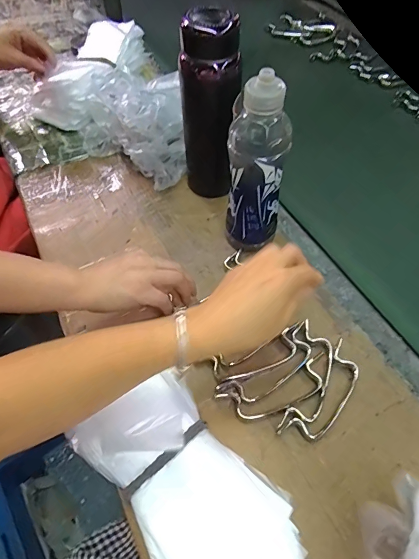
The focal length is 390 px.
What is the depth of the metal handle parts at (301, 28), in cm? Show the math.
Opposite edges: (266, 26), (336, 35)
Real size: about 16.7 cm
Size in the image = sqrt((336 - 266)^2 + (35 - 26)^2) = 71 px
Distance = focal length * real size / size in the image = 390 * 16.7 / 71 = 91.7 cm
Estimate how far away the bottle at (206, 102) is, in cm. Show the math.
Opposite edges: (210, 7), (210, 197)
Real size: about 25.7 cm
Size in the image = 197 - 7 = 190 px
Distance = focal length * real size / size in the image = 390 * 25.7 / 190 = 52.8 cm
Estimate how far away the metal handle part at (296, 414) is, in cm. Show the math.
Opposite edges: (342, 342), (276, 431)
Real size: about 11.8 cm
Size in the image = sqrt((342 - 276)^2 + (431 - 342)^2) = 111 px
Distance = focal length * real size / size in the image = 390 * 11.8 / 111 = 41.5 cm
